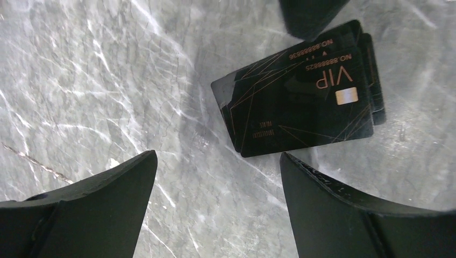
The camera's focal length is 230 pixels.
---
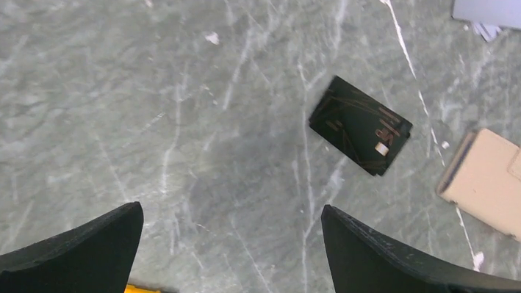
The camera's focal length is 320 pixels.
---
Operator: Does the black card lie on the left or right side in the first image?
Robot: Right.
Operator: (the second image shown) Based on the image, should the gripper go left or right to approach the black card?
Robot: Right.
